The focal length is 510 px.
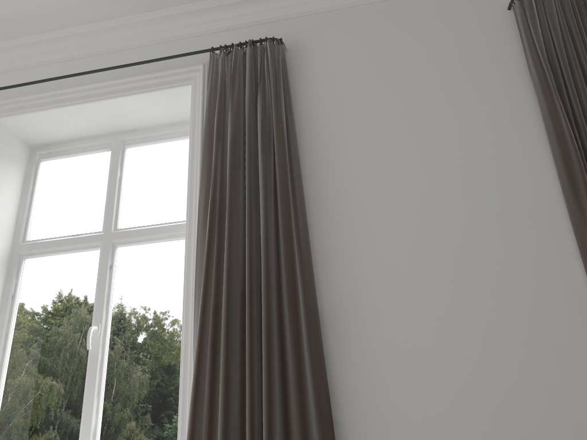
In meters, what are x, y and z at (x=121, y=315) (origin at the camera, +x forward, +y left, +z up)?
(2.50, 0.85, -0.47)

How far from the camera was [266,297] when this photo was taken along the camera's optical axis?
184 centimetres

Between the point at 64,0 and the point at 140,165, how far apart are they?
902mm

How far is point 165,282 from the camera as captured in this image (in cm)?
253

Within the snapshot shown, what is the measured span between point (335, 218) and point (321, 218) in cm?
6

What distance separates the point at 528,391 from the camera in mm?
1709

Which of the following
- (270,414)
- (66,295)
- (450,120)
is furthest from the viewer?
(66,295)

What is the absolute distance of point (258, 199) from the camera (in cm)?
210

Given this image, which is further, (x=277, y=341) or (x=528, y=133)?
(x=528, y=133)

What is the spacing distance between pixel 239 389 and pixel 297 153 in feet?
3.28

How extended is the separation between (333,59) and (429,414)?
1604mm

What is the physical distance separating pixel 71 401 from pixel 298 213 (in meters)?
1.41

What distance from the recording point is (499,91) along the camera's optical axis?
2.18 metres

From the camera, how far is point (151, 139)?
2.88 meters

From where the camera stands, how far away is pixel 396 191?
2089 millimetres

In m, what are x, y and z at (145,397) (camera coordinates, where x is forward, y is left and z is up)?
(2.32, 0.68, -0.81)

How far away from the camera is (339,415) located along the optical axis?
70.7 inches

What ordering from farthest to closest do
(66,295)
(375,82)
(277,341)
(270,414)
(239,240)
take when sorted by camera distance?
(66,295) → (375,82) → (239,240) → (277,341) → (270,414)

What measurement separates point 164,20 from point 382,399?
84.5 inches

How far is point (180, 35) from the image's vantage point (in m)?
2.65

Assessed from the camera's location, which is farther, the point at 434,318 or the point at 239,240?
the point at 239,240

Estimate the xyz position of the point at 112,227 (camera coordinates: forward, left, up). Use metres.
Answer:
(2.68, 0.96, -0.04)
